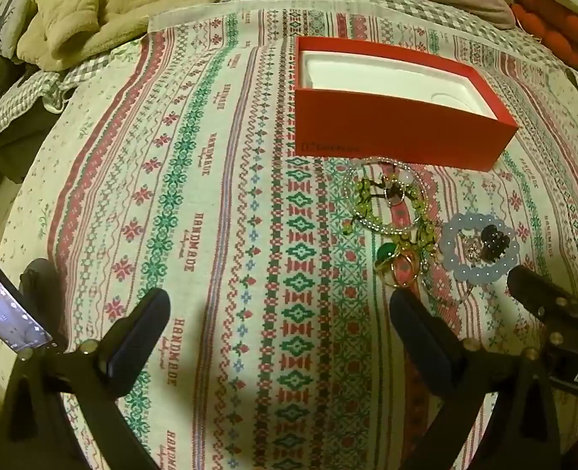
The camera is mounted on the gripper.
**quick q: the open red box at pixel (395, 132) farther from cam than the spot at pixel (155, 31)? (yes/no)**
No

